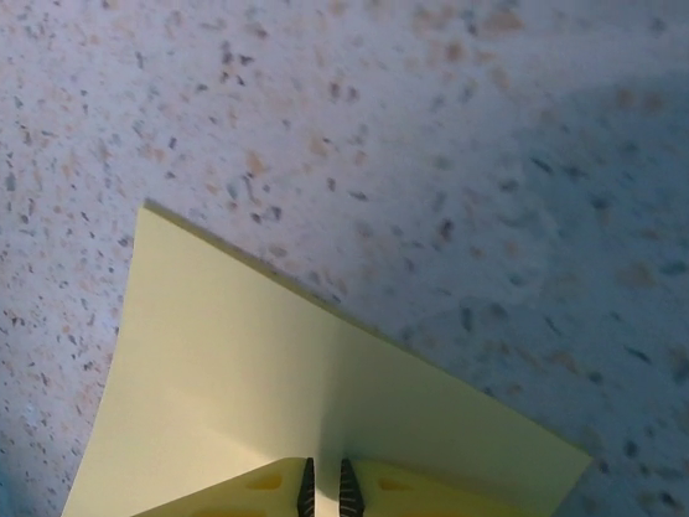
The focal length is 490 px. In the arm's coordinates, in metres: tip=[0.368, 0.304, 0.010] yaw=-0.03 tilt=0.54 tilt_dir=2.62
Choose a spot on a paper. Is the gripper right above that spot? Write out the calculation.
Paper: pixel (237, 377)
Spot straight below the gripper: (334, 478)
Offset right in the picture: about -0.022 m
Offset up in the picture: about 0.017 m
Picture right, in the arm's axes = (cos(yaw), sin(yaw)) = (cos(-0.03), sin(-0.03)) = (1.000, -0.030)
Picture up, in the arm's axes = (-sin(yaw), cos(yaw)) = (0.030, 1.000)
Move = offset right * picture right + offset up * picture up = -0.022 * (1.000, -0.030) + 0.017 * (0.030, 1.000) = (-0.021, 0.018) m
Target = tip + move = (0.368, 0.304) + (-0.021, 0.018) = (0.347, 0.322) m
Distance to move = sqrt((-0.021)^2 + 0.018^2) = 0.028 m
Lined up (within 0.02 m)? 0.028 >= 0.02, so no
